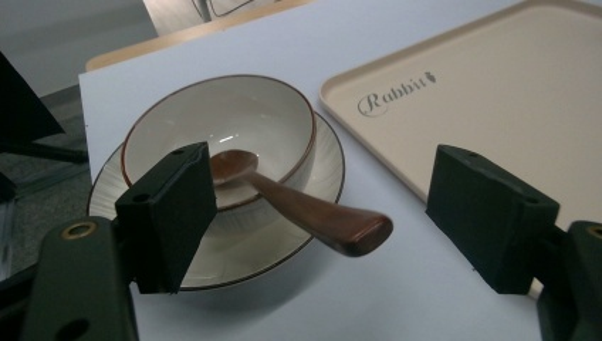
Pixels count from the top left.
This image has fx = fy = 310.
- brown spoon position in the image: (305,206)
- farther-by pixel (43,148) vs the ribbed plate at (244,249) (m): 0.94
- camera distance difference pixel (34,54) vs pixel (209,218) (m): 1.28
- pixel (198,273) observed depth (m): 0.18
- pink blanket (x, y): not in this picture
